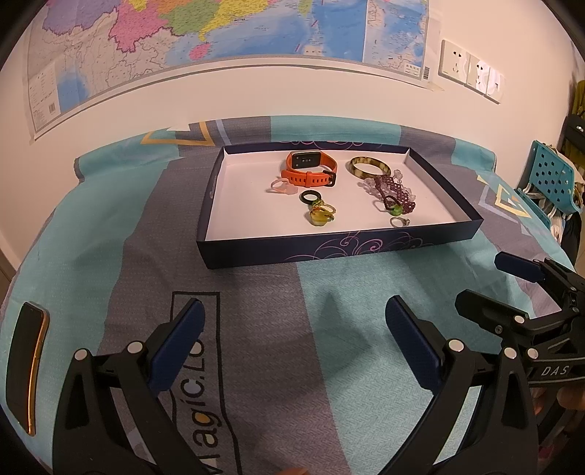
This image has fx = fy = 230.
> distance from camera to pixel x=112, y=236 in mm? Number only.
191
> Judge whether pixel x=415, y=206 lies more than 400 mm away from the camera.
no
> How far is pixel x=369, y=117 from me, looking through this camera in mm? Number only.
371
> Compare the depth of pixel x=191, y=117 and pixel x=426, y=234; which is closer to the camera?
pixel x=426, y=234
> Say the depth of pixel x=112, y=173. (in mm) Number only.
307
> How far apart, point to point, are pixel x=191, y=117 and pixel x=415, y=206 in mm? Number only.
382
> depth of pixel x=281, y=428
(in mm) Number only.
94
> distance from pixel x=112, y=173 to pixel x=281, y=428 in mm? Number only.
457
